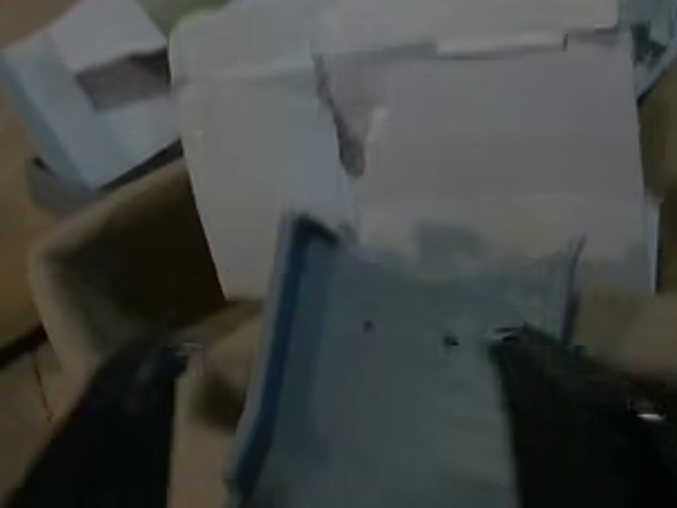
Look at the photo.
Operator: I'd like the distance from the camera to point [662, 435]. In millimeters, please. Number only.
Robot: 86
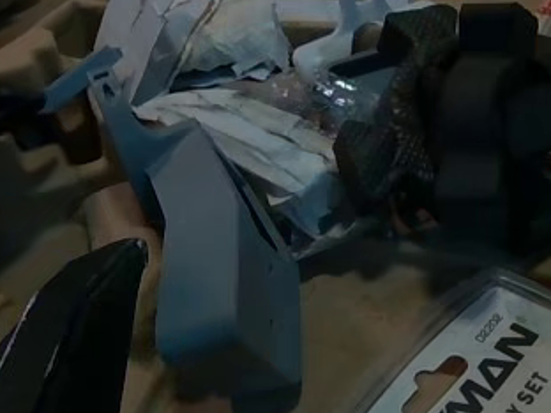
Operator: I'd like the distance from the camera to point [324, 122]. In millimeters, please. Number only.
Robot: 278
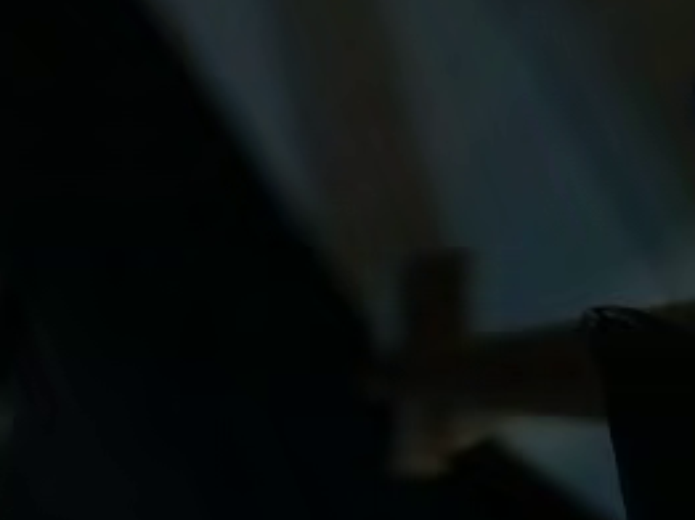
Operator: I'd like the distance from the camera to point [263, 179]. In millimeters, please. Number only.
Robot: 654
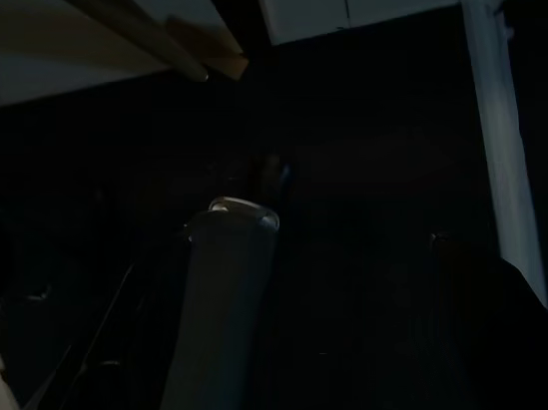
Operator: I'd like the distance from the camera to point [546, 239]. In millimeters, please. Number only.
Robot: 613
